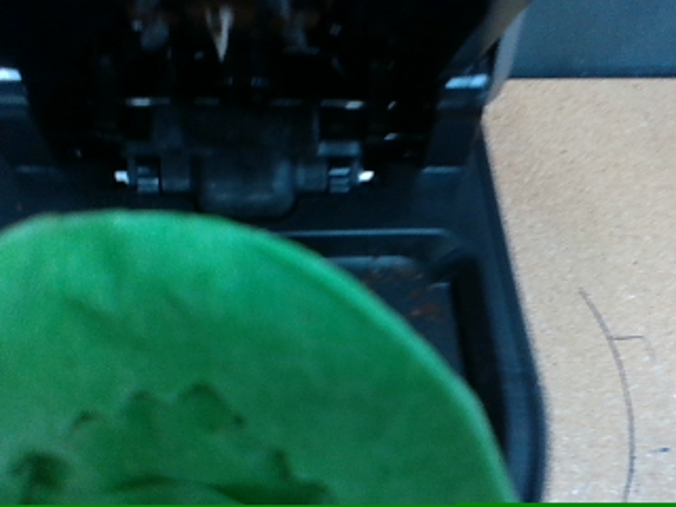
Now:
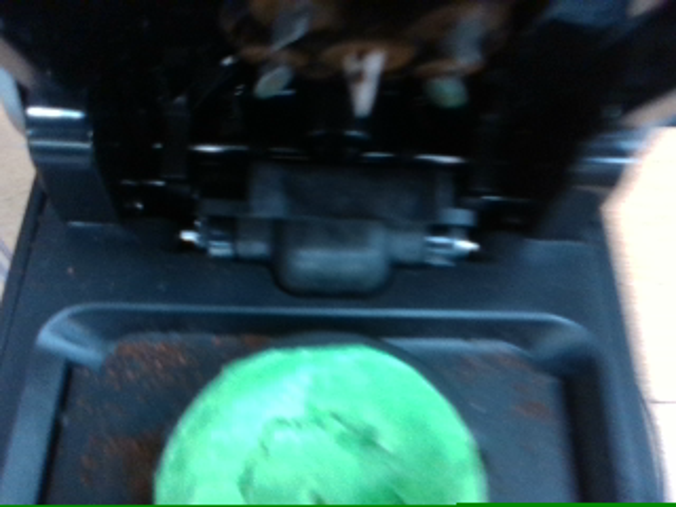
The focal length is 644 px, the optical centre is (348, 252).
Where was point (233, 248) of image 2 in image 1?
[158, 183]
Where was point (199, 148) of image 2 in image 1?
[130, 102]
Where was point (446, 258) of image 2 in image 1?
[347, 187]
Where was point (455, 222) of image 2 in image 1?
[347, 154]
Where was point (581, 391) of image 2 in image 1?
[463, 292]
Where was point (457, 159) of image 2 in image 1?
[358, 103]
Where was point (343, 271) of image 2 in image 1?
[254, 199]
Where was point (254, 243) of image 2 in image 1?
[175, 179]
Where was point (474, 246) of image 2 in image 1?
[369, 174]
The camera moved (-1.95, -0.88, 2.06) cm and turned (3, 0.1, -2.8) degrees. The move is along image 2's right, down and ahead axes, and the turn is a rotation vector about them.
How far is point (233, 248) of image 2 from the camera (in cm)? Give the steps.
Match in image 1: (158, 183)
Lens distortion: small
Without the rotation = (158, 183) rotated by (-3, -0.1, 2.8) degrees = (160, 208)
Shift in x = 160 - 233 = -73 px
Pixels from centre = 160 - 348 = -188 px
Depth = (focal length * move right - pixels from centre * move ahead) / shift = (644 * (-1.95) - (-188) * 2.06) / (-73) = (-1255.8 - (-387.28)) / (-73) = -868.52 / (-73) = 11.9 cm
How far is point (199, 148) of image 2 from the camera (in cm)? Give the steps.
Match in image 1: (130, 102)
Lens distortion: small
Without the rotation = (130, 102) rotated by (-3, -0.1, 2.8) degrees = (138, 127)
Shift in x = 138 - 199 = -61 px
Pixels from centre = 138 - 348 = -210 px
Depth = (focal length * move right - pixels from centre * move ahead) / shift = (644 * (-1.95) - (-210) * 2.06) / (-61) = (-1255.8 - (-432.6)) / (-61) = -823.2 / (-61) = 13.5 cm
